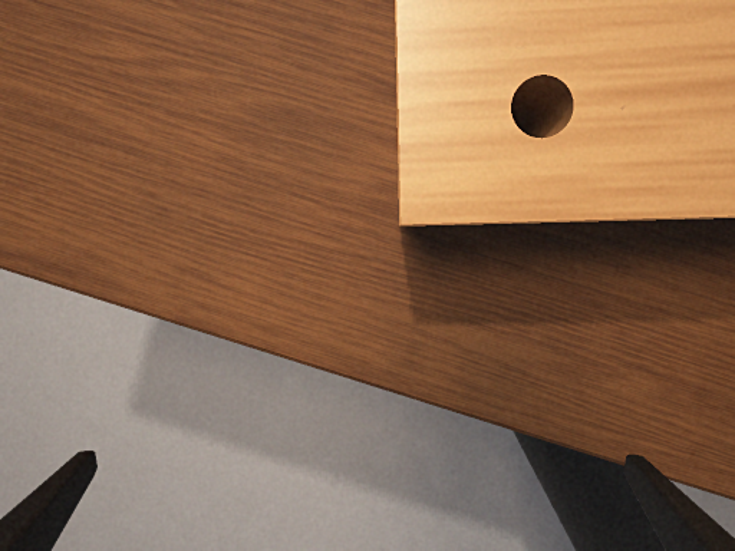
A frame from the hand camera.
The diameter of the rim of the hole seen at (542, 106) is 0.7in.
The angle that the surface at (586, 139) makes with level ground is 0°.
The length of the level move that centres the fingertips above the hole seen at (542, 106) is 3.6in.
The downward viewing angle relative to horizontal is 83°.
